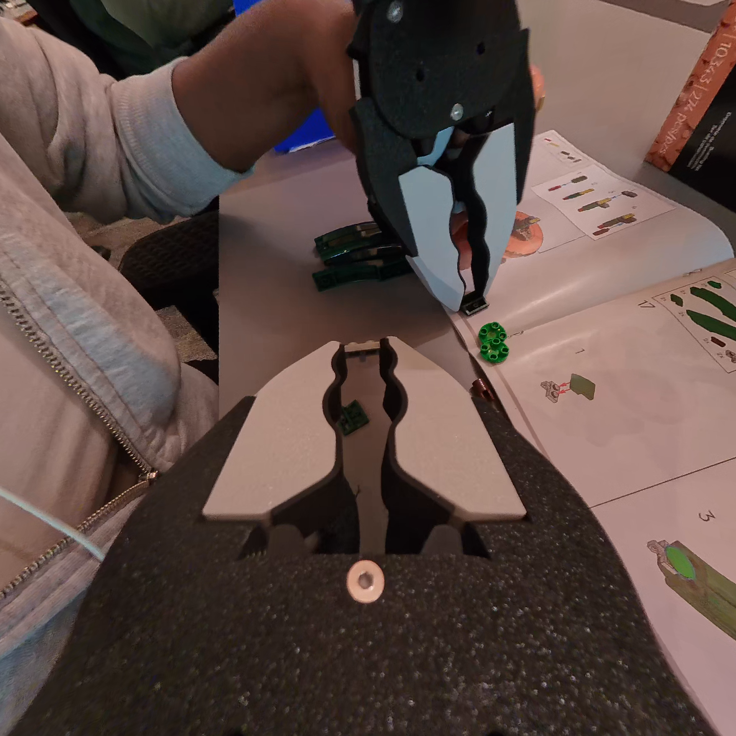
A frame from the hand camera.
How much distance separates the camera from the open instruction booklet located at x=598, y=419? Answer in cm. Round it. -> It's 16 cm away.
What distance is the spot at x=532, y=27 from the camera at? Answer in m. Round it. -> Around 0.43 m.
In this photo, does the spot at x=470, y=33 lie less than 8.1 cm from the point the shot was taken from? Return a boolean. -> False
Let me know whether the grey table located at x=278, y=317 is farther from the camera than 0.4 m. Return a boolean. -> False
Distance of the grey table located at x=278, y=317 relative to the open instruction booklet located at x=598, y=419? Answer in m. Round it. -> My estimate is 0.22 m.
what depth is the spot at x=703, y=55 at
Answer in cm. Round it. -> Its depth is about 20 cm.
